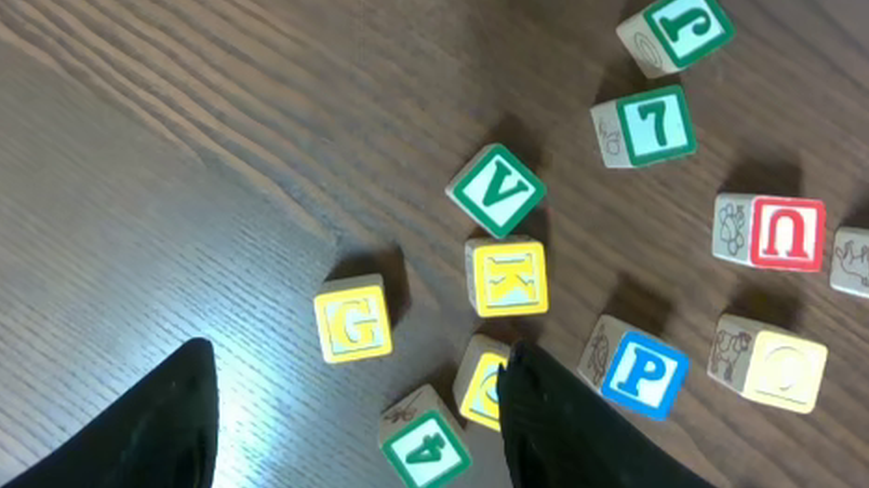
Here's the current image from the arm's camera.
Question: If you tore the picture into two strips with a vertical tear separating the yellow cube at column 505, row 261 from the yellow-topped end cube at column 352, row 300, which strip would the yellow-topped end cube at column 352, row 300 be on, the right or left strip?
Answer: left

Question: If the yellow-topped end cube at column 352, row 300 and the yellow cube at column 505, row 261 traded places, would the yellow cube at column 505, row 261 end up to the right or left of the yellow-topped end cube at column 352, row 300?
Answer: left

